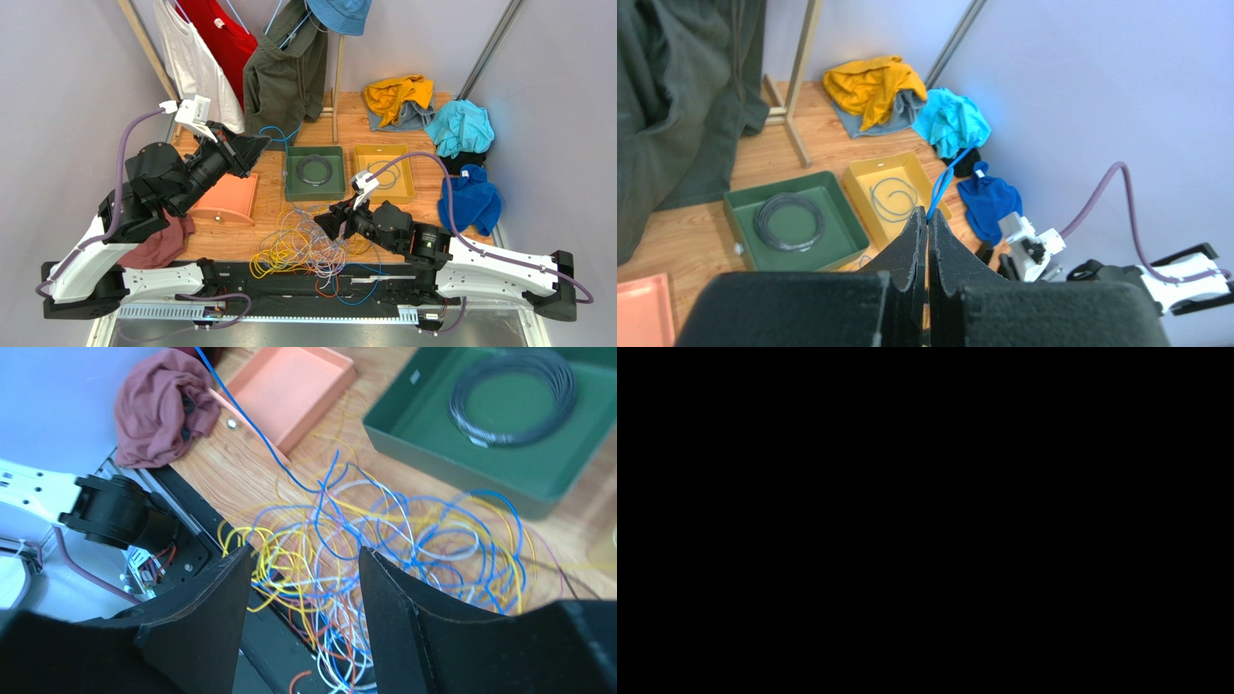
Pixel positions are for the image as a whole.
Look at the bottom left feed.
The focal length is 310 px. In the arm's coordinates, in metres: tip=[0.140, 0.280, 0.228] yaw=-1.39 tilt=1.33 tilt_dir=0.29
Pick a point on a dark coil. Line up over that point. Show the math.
Dark coil: pixel (514, 394)
Going straight down, the gripper lands at: (387, 611)
Error right in the picture ≈ 0.169 m
Error up in the picture ≈ 0.222 m
Picture right, in the arm's axes = (cos(yaw), sin(yaw)) = (cos(-1.39), sin(-1.39)) = (0.180, -0.984)
Picture up, in the arm's axes = (-sin(yaw), cos(yaw)) = (0.984, 0.180)
Move = error right * picture right + error up * picture up = 0.169 * (0.180, -0.984) + 0.222 * (0.984, 0.180) = (0.249, -0.126) m
Goal = tip + move = (0.140, 0.280) + (0.249, -0.126) = (0.389, 0.154) m
Distance to move = sqrt(0.249^2 + (-0.126)^2) = 0.279 m
Lined up already (within 0.02 m)? 0.279 >= 0.02, so no
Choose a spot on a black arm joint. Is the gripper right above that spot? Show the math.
Black arm joint: pixel (116, 517)
Going straight down, the gripper lands at: (387, 611)
Error right in the picture ≈ -0.286 m
Error up in the picture ≈ 0.110 m
Picture right, in the arm's axes = (cos(yaw), sin(yaw)) = (cos(-1.39), sin(-1.39)) = (0.180, -0.984)
Picture up, in the arm's axes = (-sin(yaw), cos(yaw)) = (0.984, 0.180)
Move = error right * picture right + error up * picture up = -0.286 * (0.180, -0.984) + 0.110 * (0.984, 0.180) = (0.057, 0.301) m
Goal = tip + move = (0.140, 0.280) + (0.057, 0.301) = (0.197, 0.581) m
Distance to move = sqrt(0.057^2 + 0.301^2) = 0.306 m
Lined up (within 0.02 m)? 0.306 >= 0.02, so no
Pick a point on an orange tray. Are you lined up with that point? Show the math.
Orange tray: pixel (289, 382)
Going straight down, the gripper lands at: (387, 611)
Error right in the picture ≈ -0.114 m
Error up in the picture ≈ 0.364 m
Picture right, in the arm's axes = (cos(yaw), sin(yaw)) = (cos(-1.39), sin(-1.39)) = (0.180, -0.984)
Picture up, in the arm's axes = (-sin(yaw), cos(yaw)) = (0.984, 0.180)
Move = error right * picture right + error up * picture up = -0.114 * (0.180, -0.984) + 0.364 * (0.984, 0.180) = (0.338, 0.178) m
Goal = tip + move = (0.140, 0.280) + (0.338, 0.178) = (0.478, 0.458) m
Distance to move = sqrt(0.338^2 + 0.178^2) = 0.382 m
Lined up (within 0.02 m)? 0.382 >= 0.02, so no
